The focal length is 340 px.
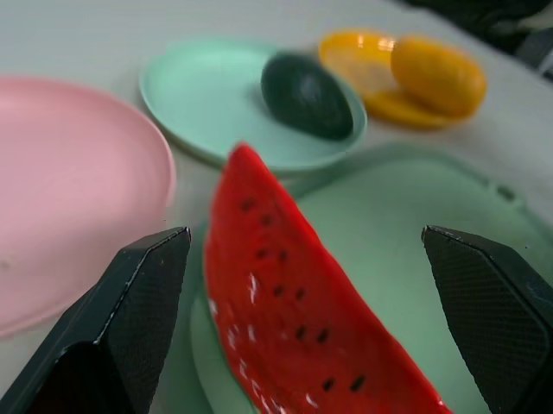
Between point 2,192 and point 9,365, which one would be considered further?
point 2,192

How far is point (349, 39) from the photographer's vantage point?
0.414m

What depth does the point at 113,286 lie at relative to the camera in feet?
0.211

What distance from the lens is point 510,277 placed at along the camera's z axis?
0.066 meters

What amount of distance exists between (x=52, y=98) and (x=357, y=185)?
0.235 meters

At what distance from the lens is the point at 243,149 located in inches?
5.68

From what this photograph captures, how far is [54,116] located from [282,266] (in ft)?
0.703

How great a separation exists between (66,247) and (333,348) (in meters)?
0.152

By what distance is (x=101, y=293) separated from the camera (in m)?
0.063

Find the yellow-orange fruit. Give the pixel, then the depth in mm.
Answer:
(436, 74), 342 mm

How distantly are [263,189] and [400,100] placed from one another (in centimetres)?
29.5

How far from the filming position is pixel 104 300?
6.2 centimetres

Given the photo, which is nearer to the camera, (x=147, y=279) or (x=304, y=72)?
(x=147, y=279)

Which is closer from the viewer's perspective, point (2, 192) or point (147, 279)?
point (147, 279)

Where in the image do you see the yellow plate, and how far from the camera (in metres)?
[363,59], 0.421 metres

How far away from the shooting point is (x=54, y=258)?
6.96 inches

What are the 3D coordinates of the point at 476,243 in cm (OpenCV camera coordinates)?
(4.7, 0.8, 7.9)

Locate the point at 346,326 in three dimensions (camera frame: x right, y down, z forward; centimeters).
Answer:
(2.3, 3.9, 11.0)

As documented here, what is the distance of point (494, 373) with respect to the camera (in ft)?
0.227
